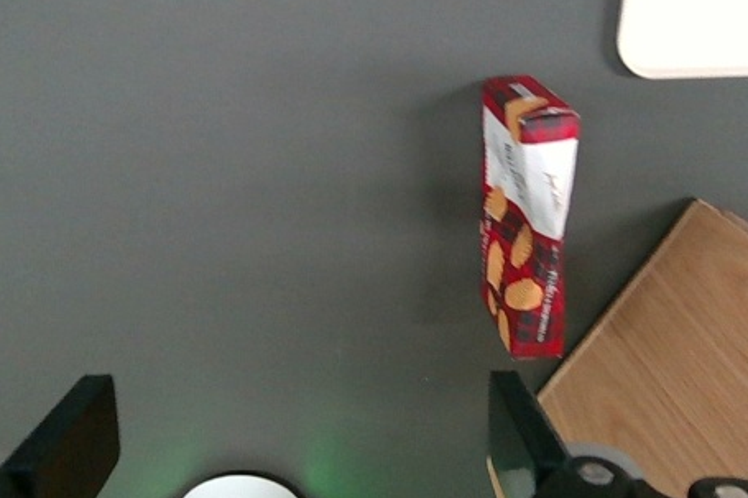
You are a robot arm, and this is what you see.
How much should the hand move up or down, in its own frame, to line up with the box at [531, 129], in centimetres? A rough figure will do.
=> In the tool frame, the vertical correction needed to align with the box at [531, 129] is 4 cm up.
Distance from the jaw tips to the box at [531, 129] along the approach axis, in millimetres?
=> The remaining forward travel before the fingers are even with the box at [531, 129] is 282 mm.
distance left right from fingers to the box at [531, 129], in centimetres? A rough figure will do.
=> Relative to the jaws, the side-to-side position of the box at [531, 129] is 14 cm to the right.
